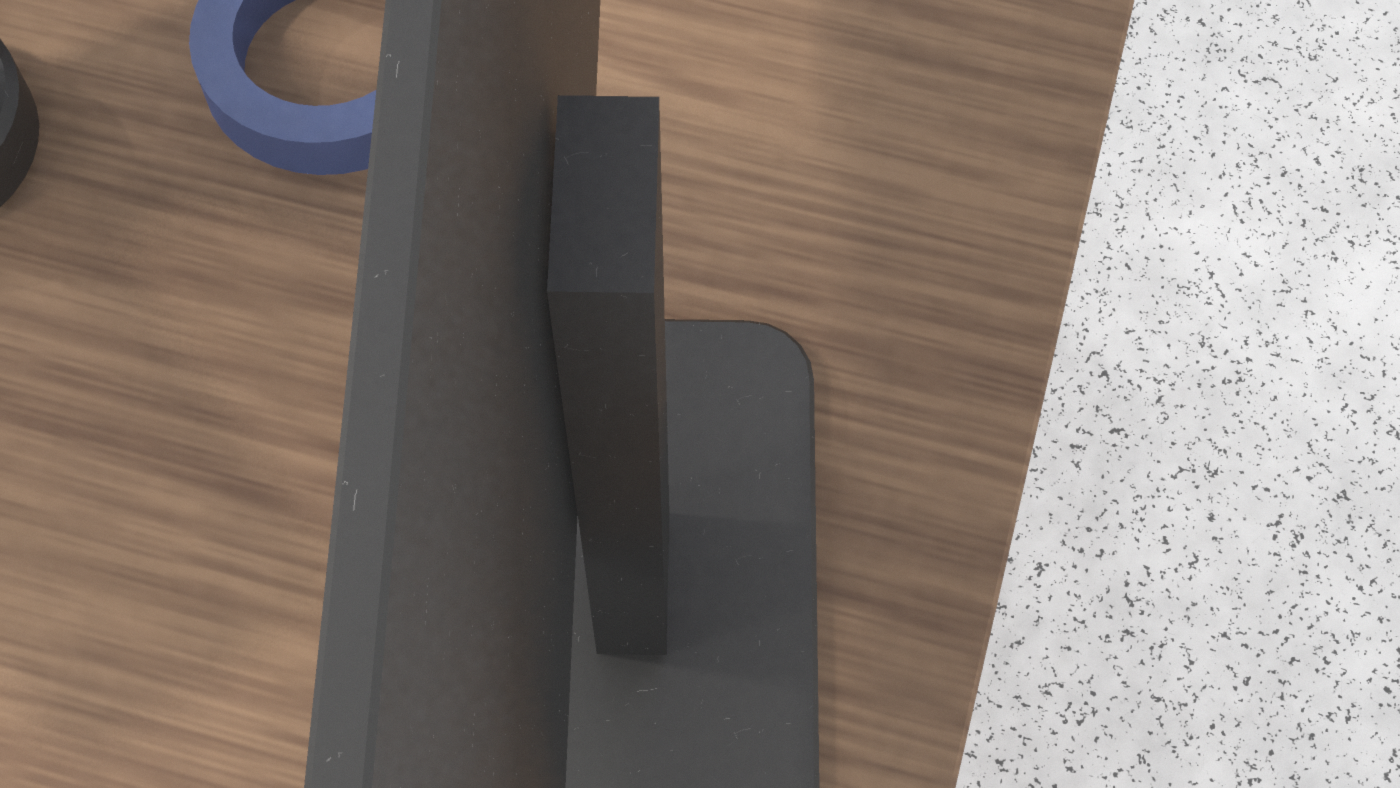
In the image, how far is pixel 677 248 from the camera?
2.563 ft

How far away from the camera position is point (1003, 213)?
789 mm

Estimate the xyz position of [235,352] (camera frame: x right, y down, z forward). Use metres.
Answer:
(-0.182, -0.016, 0.760)

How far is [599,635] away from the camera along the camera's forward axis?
678mm

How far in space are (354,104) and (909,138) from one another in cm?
22.7

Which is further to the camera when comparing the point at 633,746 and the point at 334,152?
the point at 334,152

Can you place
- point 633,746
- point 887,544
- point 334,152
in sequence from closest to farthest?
point 633,746 → point 887,544 → point 334,152

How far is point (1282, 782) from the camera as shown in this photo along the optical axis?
56.79 inches

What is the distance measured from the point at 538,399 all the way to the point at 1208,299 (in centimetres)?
125.8

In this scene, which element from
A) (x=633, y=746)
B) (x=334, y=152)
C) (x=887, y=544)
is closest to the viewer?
(x=633, y=746)

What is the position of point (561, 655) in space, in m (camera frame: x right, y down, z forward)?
(-0.039, 0.073, 0.540)

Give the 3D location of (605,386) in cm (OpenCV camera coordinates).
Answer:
(-2.4, -0.2, 49.9)

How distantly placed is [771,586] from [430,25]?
45.5cm

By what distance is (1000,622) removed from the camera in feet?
4.907

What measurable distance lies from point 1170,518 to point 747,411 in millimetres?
875

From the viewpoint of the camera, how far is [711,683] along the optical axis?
0.692 m

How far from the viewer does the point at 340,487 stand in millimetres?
244

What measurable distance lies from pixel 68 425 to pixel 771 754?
29.8cm

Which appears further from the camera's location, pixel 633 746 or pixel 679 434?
pixel 679 434

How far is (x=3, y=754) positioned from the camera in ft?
2.263

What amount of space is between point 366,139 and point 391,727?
22.19 inches

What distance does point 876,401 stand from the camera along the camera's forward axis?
75.2 centimetres

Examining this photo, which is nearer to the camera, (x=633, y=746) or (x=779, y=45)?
(x=633, y=746)
